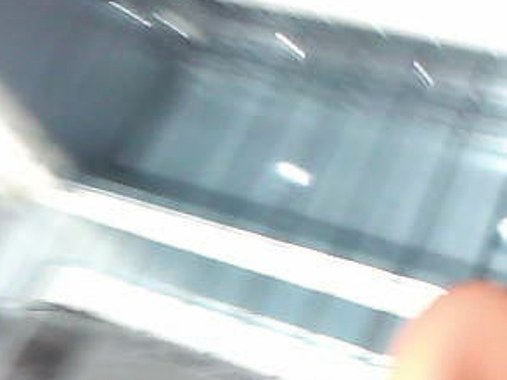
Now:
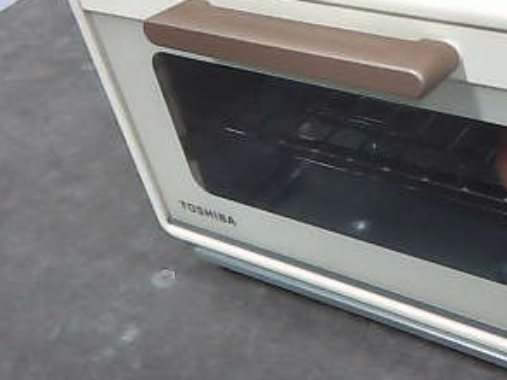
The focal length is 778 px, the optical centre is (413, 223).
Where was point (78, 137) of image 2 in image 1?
out of view
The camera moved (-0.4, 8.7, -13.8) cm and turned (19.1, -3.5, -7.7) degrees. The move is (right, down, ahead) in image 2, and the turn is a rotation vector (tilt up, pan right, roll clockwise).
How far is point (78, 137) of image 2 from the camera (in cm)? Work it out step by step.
Same point in image 1: out of view, so can't triangulate
Estimated depth ≈ 62.7 cm
